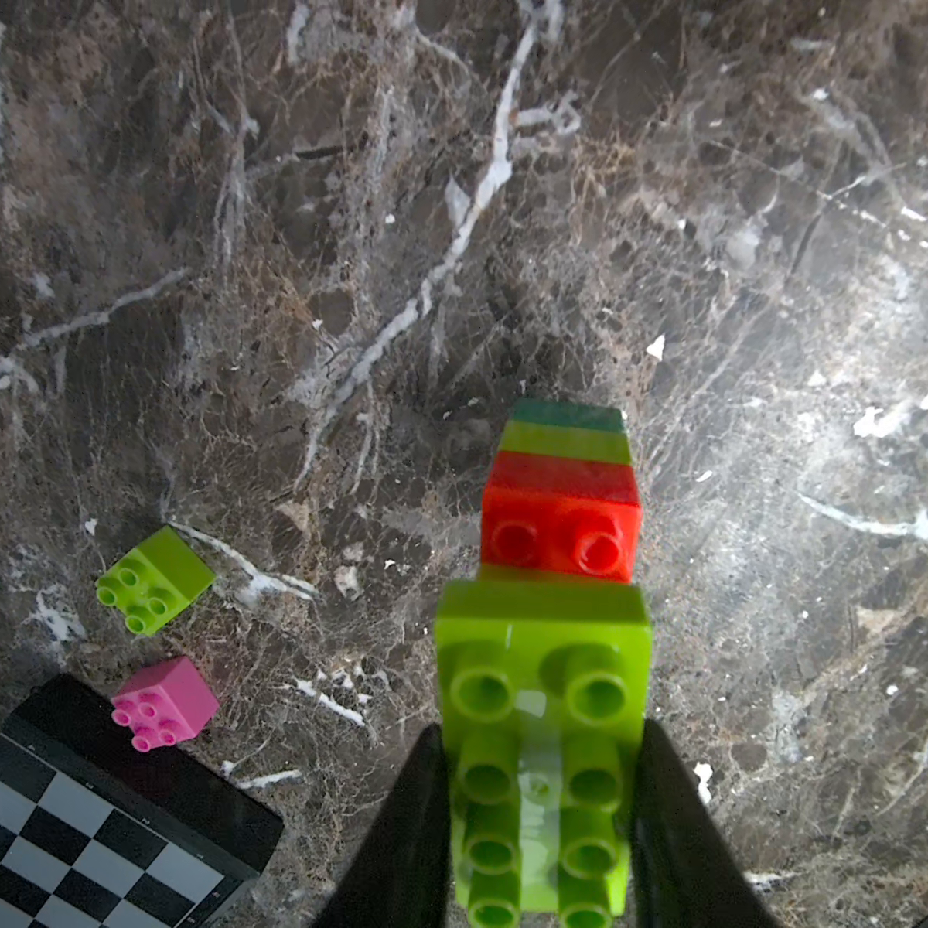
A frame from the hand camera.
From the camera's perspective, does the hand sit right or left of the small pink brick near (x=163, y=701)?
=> Right.
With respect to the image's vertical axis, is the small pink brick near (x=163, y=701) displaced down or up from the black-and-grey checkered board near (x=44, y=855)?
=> Up.
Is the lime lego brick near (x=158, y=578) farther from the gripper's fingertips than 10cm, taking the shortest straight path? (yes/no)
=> Yes.
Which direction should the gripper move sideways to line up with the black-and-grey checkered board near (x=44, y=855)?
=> Left.
